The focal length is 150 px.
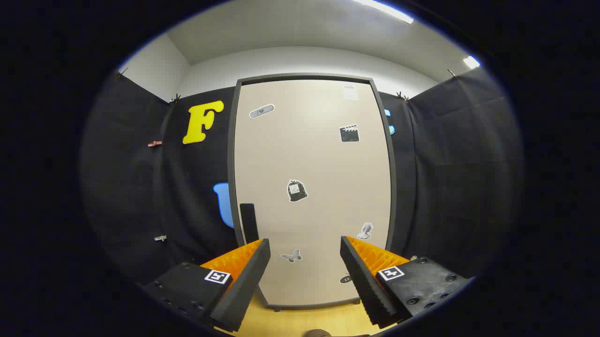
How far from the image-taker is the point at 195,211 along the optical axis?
1.278 ft

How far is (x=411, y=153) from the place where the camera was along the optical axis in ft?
2.421

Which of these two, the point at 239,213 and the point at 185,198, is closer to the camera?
the point at 239,213

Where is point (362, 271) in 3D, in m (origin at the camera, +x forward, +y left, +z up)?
(0.079, -0.040, -0.076)

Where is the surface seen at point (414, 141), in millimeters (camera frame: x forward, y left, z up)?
(748, -675, 233)

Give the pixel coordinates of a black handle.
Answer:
[249, 221]

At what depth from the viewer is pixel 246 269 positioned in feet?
0.275

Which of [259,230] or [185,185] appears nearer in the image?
[259,230]

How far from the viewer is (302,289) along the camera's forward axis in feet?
0.849

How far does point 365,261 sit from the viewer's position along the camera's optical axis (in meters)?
0.091

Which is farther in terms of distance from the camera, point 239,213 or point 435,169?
point 435,169

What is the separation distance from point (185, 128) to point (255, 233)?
1.680ft

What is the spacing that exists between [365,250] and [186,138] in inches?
24.35

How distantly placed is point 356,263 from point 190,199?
0.503 metres

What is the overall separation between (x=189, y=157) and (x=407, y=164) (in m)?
1.024

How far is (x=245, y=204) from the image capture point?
263 millimetres

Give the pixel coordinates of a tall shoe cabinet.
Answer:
[311, 187]

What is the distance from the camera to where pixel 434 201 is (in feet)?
2.150

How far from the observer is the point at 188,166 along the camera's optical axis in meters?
0.410
